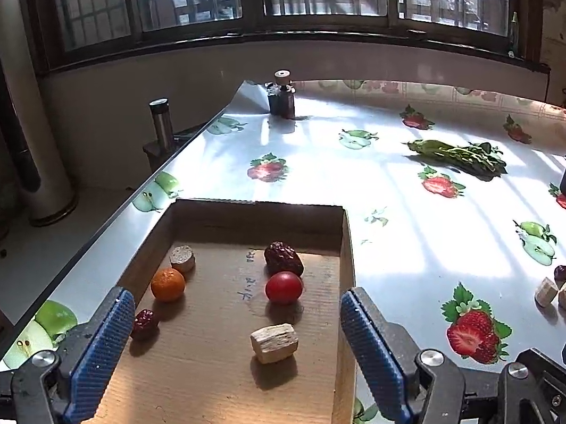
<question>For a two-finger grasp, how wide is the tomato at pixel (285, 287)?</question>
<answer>3.1 cm.</answer>
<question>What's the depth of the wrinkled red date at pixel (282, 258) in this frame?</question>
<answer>30.7 cm.</answer>
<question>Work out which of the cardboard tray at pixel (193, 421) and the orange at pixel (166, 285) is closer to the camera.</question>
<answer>The cardboard tray.</answer>
